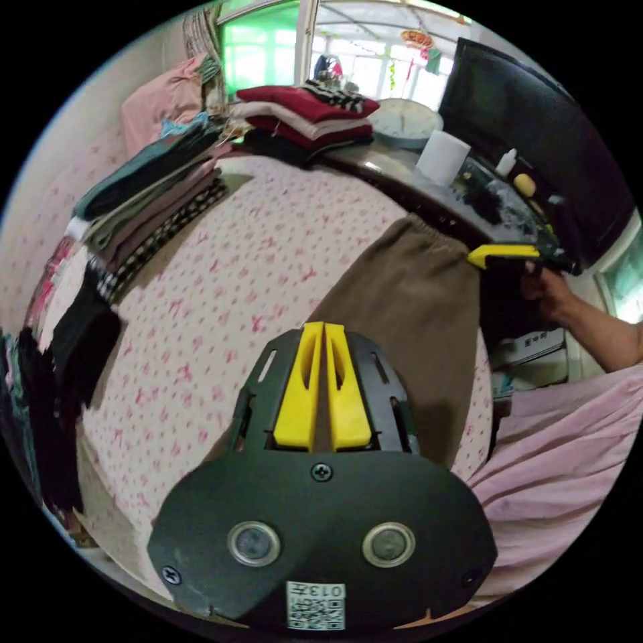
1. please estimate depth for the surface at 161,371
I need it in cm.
27.0 cm
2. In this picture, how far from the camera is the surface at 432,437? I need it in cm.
25.0 cm
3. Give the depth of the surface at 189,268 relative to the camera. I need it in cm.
35.5 cm
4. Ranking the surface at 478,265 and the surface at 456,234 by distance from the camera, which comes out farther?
the surface at 456,234
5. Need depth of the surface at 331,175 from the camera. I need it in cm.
53.3 cm
